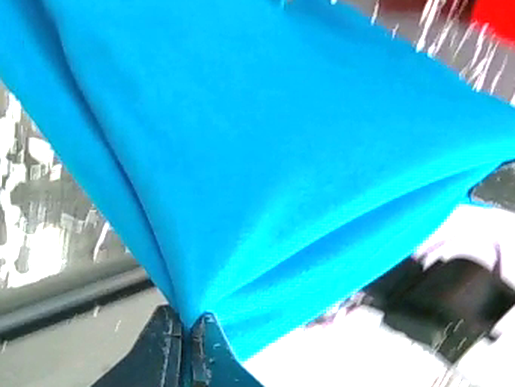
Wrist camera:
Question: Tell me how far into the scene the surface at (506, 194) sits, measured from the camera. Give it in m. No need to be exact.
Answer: Depth: 0.27 metres.

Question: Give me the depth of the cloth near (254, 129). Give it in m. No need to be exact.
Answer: Maybe 0.16 metres.

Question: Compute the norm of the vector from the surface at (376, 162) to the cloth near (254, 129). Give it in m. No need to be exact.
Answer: approx 0.03 metres

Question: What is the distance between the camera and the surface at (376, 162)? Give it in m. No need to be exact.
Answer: It's about 0.16 metres away.

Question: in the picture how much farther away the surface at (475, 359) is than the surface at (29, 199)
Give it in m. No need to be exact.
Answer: 0.19 metres more distance.

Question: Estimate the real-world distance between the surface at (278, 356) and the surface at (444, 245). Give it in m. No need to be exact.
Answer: It's about 0.20 metres.

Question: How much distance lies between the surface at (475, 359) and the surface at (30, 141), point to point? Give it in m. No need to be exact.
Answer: Close to 0.38 metres.

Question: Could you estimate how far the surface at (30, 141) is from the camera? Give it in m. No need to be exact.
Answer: Somewhere near 0.27 metres.

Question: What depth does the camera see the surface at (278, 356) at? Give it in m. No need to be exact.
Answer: The depth is 0.61 metres.

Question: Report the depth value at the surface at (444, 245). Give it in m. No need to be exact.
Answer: Close to 0.55 metres.

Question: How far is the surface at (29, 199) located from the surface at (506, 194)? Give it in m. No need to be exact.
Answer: My estimate is 0.22 metres.

